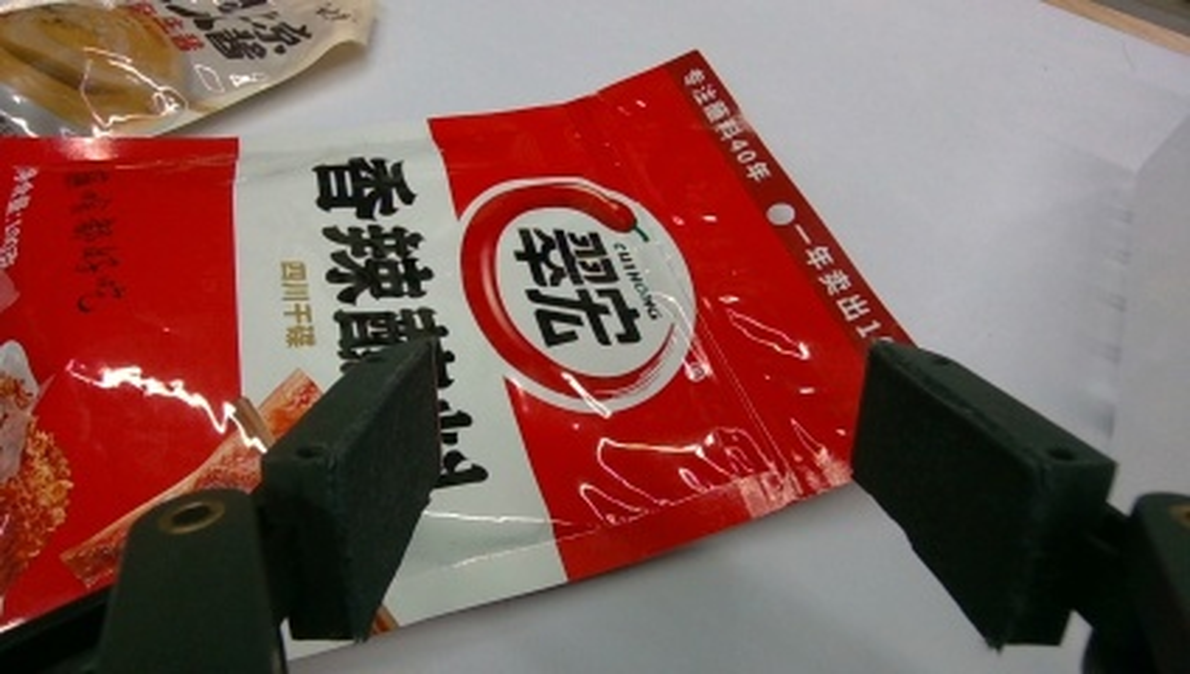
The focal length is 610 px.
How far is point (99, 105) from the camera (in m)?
0.180
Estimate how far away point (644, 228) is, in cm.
18.6
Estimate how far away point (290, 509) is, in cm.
6.5
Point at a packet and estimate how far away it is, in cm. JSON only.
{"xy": [587, 234], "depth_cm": 18.3}
